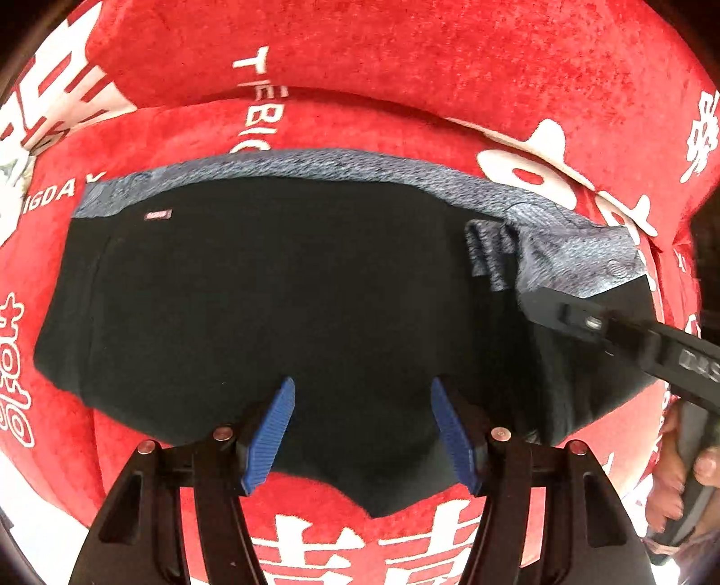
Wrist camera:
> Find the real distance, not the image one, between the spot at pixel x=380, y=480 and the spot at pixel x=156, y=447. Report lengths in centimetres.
Roughly 10.9 cm.
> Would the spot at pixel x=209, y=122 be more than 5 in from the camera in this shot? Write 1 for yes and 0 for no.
1
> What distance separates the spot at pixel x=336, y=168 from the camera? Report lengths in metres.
Depth: 0.152 m.
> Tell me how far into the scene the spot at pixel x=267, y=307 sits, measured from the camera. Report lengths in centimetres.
Maybe 14.5 cm.
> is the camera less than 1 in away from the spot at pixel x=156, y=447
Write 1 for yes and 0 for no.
0
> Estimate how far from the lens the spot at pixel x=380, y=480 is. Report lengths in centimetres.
About 12.6 cm.
